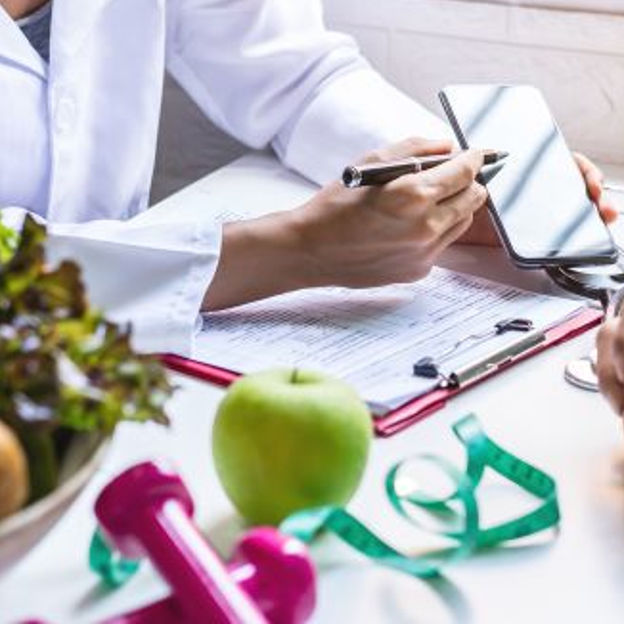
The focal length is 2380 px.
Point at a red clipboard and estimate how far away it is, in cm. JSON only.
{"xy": [422, 401], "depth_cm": 139.0}
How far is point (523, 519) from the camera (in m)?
1.253
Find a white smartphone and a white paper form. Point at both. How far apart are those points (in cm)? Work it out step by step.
White smartphone: pixel (529, 177), depth ≈ 163.0 cm
White paper form: pixel (374, 330), depth ≈ 149.3 cm
Difference across the image ≈ 14.9 cm
Depth difference = 163.0 - 149.3 = 13.7 cm
Total distance = √(difference across the image² + depth difference²) = √(14.9² + 13.7²) = 20.2 cm
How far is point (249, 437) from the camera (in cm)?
123.6
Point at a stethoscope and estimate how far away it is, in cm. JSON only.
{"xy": [623, 288], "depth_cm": 148.2}
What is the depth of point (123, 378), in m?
1.092
